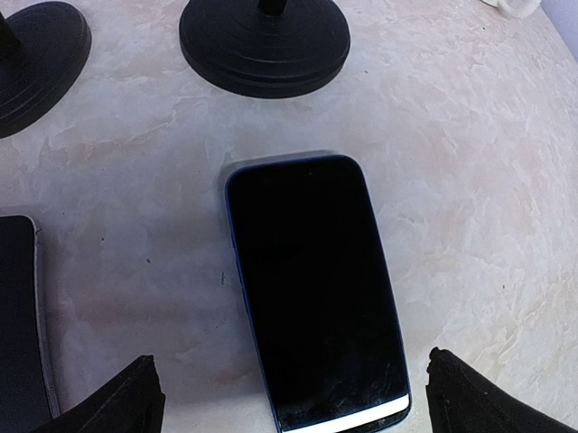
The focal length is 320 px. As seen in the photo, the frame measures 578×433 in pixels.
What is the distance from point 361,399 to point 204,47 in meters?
0.207

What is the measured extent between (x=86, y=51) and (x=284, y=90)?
133 millimetres

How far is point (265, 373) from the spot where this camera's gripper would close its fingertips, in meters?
0.045

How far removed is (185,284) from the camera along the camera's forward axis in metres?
0.142

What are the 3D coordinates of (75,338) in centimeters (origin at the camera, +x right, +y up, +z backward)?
(-10.5, -5.9, -12.4)

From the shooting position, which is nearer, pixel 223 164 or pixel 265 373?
pixel 265 373

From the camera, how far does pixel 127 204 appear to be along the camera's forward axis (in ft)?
0.477

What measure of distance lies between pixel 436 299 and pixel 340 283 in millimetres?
64

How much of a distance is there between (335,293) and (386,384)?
0.056 metres

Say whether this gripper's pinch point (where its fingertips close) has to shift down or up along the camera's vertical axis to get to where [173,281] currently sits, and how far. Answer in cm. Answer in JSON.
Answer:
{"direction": "up", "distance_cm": 2.0}

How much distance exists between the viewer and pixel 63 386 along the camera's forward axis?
11.5 centimetres

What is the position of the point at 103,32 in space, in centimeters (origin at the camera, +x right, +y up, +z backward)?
(-12.7, 12.5, -16.6)

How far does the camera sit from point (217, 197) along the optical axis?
15.5cm

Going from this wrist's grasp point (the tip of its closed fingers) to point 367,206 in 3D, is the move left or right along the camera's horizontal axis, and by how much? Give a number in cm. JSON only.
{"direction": "right", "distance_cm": 3.8}

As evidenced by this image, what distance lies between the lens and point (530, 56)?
10.53 inches

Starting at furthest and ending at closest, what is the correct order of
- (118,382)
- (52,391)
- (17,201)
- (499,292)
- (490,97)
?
(490,97) > (499,292) > (17,201) > (52,391) > (118,382)

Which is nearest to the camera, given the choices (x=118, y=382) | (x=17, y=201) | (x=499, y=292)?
(x=118, y=382)

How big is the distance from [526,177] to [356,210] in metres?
0.169

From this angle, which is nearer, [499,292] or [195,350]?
[195,350]

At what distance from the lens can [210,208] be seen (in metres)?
0.153

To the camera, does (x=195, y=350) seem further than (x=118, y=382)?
Yes

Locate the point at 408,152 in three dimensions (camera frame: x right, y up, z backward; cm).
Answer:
(7.3, 4.0, -18.6)

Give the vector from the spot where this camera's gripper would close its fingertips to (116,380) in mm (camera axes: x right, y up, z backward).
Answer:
(-51, 4, 21)

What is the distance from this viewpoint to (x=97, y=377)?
121 millimetres

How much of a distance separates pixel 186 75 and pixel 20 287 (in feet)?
0.486

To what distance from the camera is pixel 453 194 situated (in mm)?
186

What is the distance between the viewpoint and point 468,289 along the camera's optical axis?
171mm
